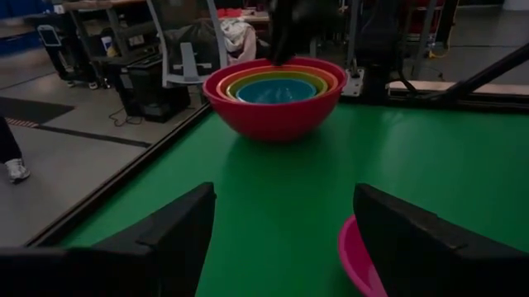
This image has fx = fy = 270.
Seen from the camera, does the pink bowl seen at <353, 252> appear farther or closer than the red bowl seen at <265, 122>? Closer
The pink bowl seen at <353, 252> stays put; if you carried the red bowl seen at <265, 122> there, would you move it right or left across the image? Right
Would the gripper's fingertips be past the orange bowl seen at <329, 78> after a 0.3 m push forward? No
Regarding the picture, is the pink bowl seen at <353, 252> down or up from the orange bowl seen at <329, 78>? Down
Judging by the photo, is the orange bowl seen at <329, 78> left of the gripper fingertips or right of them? Right
